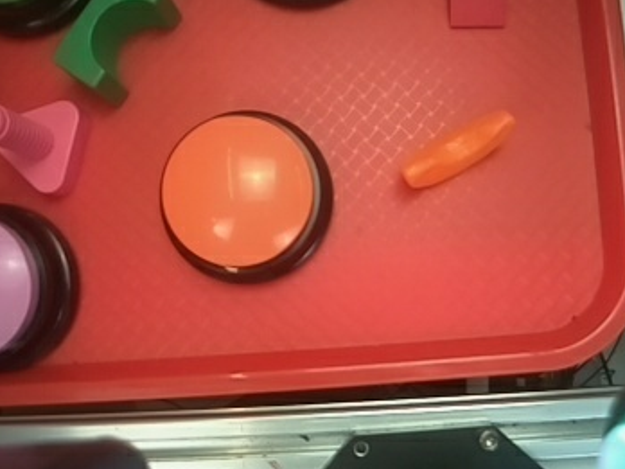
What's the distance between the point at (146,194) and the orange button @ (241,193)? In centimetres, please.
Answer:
6.7cm
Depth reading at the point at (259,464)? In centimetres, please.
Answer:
30.5cm
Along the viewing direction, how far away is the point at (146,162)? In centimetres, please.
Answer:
33.0cm
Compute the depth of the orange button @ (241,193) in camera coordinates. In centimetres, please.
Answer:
29.0cm
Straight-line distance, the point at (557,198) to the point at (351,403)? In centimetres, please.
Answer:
15.5cm
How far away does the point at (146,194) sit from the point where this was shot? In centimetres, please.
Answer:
32.8cm
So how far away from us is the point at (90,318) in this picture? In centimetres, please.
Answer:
32.4cm
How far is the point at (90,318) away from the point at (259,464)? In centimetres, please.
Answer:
11.8cm
